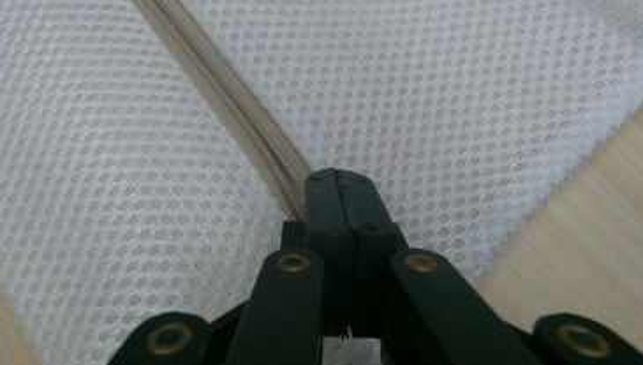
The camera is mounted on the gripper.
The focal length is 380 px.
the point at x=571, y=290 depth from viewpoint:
11.0 cm
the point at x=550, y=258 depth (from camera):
11.2 cm
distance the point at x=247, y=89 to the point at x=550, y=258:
10.2 cm
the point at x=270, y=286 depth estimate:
6.1 cm
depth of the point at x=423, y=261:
6.8 cm
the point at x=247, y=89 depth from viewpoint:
12.0 cm
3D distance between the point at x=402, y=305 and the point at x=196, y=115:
8.6 cm
